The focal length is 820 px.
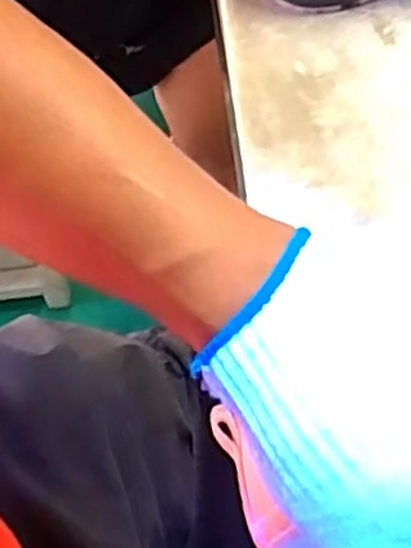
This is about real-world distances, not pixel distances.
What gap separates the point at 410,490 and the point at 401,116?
25.0 cm

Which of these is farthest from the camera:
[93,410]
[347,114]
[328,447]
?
[93,410]

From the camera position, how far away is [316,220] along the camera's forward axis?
0.415 m

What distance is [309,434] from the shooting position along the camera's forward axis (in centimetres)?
24.6

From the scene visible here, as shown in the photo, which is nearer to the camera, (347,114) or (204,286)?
(204,286)

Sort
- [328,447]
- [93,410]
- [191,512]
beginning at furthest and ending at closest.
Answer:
1. [191,512]
2. [93,410]
3. [328,447]

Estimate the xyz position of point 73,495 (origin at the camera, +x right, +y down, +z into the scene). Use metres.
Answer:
(-0.073, 0.123, 0.472)

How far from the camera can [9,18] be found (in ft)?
0.970

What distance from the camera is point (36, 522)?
1.536ft

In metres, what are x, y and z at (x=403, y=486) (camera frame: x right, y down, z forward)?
(0.058, 0.062, 0.242)

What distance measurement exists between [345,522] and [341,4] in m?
0.322

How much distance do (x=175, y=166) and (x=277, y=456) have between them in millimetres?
103

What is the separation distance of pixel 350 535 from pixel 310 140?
0.237m

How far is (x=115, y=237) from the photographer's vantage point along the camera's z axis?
265mm

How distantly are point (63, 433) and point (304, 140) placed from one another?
0.701 ft

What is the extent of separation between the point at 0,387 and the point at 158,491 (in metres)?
0.125

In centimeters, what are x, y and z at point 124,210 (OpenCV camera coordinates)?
(-2.6, -2.1, 26.5)

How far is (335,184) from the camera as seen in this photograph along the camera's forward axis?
0.423 m

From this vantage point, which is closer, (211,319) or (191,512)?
(211,319)

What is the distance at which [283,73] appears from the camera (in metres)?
0.454

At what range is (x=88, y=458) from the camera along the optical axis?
1.571ft

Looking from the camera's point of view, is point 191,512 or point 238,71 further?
point 191,512

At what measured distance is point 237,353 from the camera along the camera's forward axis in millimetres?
250
